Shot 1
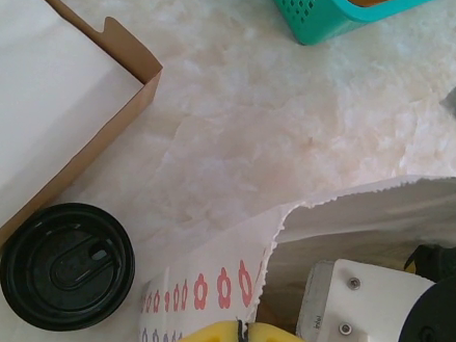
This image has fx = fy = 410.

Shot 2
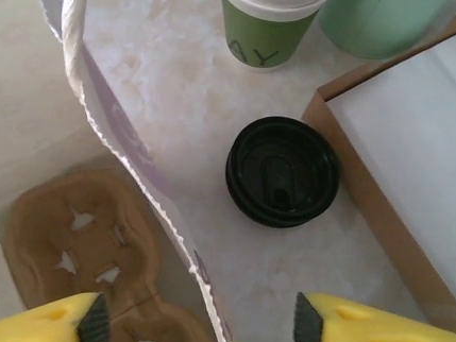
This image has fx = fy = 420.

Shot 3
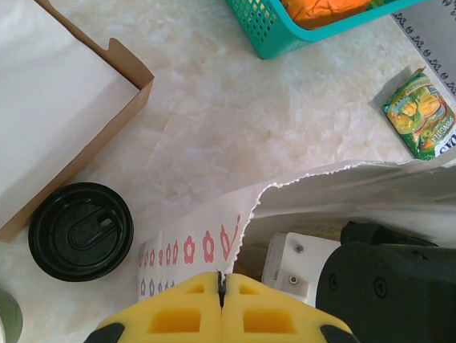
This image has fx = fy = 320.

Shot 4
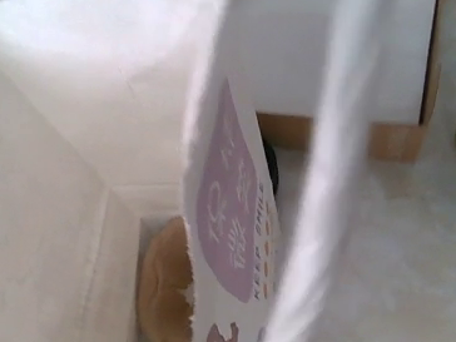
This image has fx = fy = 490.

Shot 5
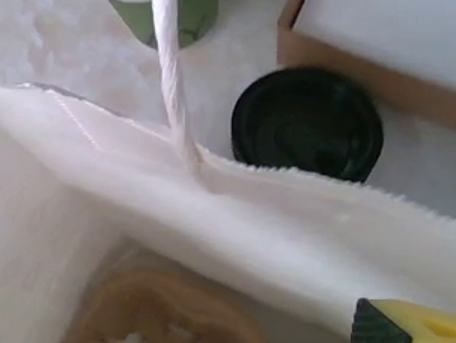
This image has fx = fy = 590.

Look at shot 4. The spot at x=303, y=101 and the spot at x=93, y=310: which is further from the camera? The spot at x=303, y=101
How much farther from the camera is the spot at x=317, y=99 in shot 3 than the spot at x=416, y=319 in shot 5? 382 millimetres
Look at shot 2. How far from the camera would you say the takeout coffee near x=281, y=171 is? 348 millimetres
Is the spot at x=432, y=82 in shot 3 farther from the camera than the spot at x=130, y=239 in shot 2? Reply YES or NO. YES
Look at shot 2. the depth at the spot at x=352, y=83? 366 millimetres
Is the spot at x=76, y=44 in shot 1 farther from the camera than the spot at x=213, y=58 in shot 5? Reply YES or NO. NO
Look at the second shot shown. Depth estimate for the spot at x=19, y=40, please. 166 millimetres
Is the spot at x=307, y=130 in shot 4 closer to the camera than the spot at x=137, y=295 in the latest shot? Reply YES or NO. NO
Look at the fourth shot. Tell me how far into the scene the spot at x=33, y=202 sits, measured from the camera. 244 millimetres
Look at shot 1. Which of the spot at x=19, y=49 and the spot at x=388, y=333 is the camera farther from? The spot at x=19, y=49
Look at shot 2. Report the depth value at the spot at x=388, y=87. 376 millimetres
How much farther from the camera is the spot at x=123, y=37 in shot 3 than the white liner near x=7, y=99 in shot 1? 56 millimetres
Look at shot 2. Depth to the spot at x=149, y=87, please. 384 millimetres
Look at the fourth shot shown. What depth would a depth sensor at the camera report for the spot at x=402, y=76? 446 millimetres
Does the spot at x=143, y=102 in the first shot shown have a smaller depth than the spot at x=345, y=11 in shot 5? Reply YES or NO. YES
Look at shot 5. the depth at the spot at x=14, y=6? 448 millimetres
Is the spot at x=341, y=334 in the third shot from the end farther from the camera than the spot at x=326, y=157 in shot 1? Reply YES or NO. NO
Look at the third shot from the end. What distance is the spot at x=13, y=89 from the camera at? 307 millimetres
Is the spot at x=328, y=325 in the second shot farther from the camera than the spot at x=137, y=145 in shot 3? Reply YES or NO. NO
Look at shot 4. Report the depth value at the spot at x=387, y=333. 364 millimetres
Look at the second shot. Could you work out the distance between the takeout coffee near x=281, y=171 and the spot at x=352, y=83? 101 millimetres
